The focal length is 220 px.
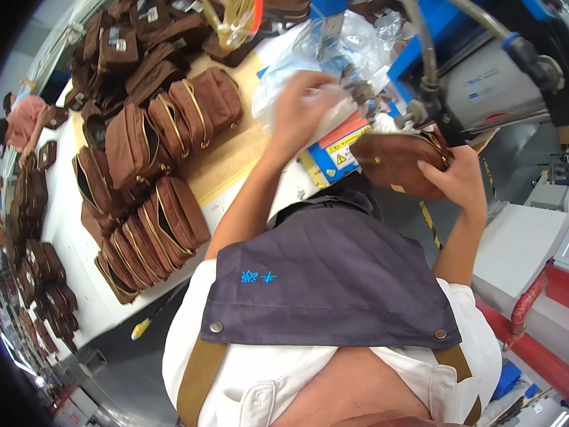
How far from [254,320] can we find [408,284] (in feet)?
0.540

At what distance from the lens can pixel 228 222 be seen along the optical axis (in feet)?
1.150

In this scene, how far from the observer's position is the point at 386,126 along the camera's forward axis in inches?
11.65

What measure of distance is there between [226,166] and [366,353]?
523 millimetres

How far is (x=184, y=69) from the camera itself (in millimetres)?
500

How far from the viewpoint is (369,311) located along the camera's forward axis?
0.174 m

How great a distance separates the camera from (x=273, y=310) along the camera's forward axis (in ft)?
0.624

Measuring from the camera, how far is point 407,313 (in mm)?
175

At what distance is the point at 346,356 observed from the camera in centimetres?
15.4

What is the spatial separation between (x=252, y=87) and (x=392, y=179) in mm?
432

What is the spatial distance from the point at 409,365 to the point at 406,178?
306 mm

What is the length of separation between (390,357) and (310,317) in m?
0.079

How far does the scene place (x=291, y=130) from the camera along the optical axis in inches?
10.53

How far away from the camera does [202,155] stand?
21.61 inches

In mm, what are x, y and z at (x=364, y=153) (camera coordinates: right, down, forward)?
(143, -109, 367)

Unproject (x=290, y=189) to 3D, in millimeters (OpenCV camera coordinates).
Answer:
(15, -60, 545)

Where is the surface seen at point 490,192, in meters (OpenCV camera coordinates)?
(1.631, -0.154, 1.159)

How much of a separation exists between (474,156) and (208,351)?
0.403 m
